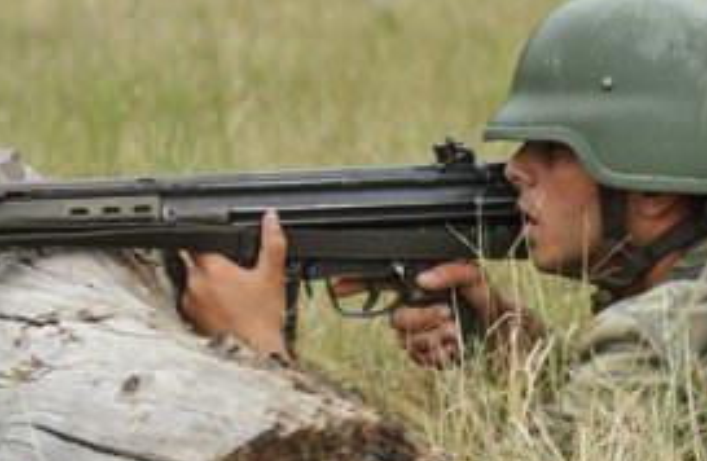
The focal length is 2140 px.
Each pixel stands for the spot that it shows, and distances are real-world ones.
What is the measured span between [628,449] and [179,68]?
3.91m

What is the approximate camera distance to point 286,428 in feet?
10.2

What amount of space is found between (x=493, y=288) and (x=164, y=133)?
228 centimetres

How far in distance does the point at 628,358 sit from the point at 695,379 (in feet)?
0.38

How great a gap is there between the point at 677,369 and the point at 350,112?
10.6 feet

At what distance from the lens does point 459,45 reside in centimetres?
755

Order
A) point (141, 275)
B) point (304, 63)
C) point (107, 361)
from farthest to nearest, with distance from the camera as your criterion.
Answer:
point (304, 63) → point (141, 275) → point (107, 361)

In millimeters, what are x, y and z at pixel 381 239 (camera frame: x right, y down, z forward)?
(53, 17, 4040)

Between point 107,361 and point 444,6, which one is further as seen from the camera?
point 444,6

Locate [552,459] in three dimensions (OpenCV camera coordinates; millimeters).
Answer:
(335, 385, 3626)

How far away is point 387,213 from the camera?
403cm

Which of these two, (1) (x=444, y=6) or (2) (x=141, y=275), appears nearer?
(2) (x=141, y=275)

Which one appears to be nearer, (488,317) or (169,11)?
(488,317)

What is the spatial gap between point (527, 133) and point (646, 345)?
495mm

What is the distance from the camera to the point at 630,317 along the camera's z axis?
12.0 ft

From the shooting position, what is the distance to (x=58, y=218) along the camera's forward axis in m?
3.91

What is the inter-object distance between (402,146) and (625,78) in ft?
7.65

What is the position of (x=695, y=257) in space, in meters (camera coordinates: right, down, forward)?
(0.62, 0.05, 3.90)

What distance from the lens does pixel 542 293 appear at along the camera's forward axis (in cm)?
478

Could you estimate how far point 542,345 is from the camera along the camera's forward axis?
419 centimetres

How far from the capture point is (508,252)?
13.3ft

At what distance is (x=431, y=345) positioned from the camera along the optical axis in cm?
423

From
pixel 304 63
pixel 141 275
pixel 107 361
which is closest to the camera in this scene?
pixel 107 361
